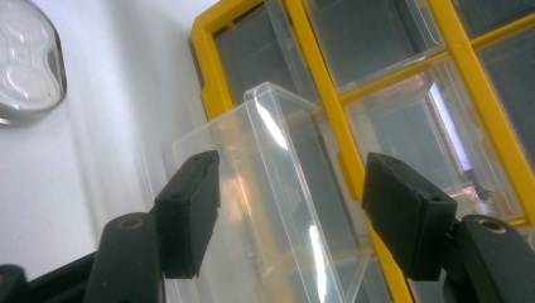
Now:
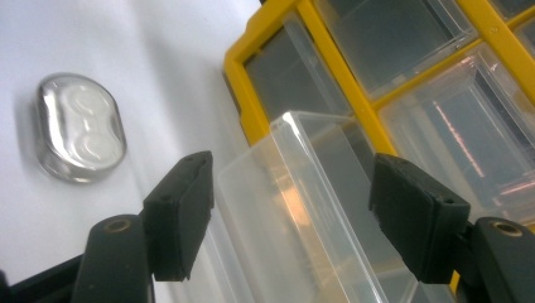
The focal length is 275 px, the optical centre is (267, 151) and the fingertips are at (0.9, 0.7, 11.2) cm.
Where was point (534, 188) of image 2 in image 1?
[463, 197]
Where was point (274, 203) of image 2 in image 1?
[229, 185]
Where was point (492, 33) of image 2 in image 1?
[458, 48]
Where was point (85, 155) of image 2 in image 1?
[6, 89]
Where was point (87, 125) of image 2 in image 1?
[14, 53]
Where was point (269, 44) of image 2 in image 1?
[243, 20]
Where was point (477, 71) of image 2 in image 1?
[440, 81]
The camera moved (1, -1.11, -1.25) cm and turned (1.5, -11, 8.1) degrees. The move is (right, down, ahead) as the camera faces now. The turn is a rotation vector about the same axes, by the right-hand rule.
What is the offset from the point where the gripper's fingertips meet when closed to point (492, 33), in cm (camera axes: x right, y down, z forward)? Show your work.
Same point in image 1: (458, 48)
Lens distortion: small
With the camera's turn undone = (458, 48) rotated by (-1.5, 11, -8.1) degrees = (526, 6)
Disparity in x = 526 − 492 = 34 px
Pixels from centre = 526 − 267 = 259 px
Depth = (focal length × move right − pixels from centre × move ahead) ÷ disparity = (275 × 1 − 259 × (-1.25)) ÷ 34 = (275 − (-323.75)) ÷ 34 = 598.75 ÷ 34 = 17.6 cm
Right of the camera ≈ 14.6 cm
Down from the camera ≈ -7.6 cm
Offset = (right, down, depth) − fingertips = (14.6, -7.6, 17.6) − (0.9, 0.7, 11.2) = (13.7, -8.3, 6.4) cm
Between the fingers? no
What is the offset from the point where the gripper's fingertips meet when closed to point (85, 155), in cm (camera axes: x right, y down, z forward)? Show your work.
Same point in image 1: (6, 89)
Lens distortion: small
With the camera's turn undone = (6, 89) rotated by (-1.5, 11, -8.1) degrees = (88, 133)
Disparity in y = 133 − 155 = -22 px
Pixels from centre = 133 − 151 = -18 px
Depth = (focal length × move down − pixels from centre × move ahead) ÷ disparity = (275 × (-1.11) − (-18) × (-1.25)) ÷ (-22) = (-305.25 − 22.5) ÷ (-22) = -327.75 ÷ (-22) = 14.9 cm
Right of the camera = (x − centre x) × depth ÷ focal length = (85 − 267) × 14.9 ÷ 275 = -9.9 cm
Down from the camera = (y − centre y) × depth ÷ focal length = (155 − 151) × 14.9 ÷ 275 = 0.2 cm
Offset = (right, down, depth) − fingertips = (-9.9, 0.2, 14.9) − (0.9, 0.7, 11.2) = (-10.8, -0.5, 3.7) cm
Between the fingers? no
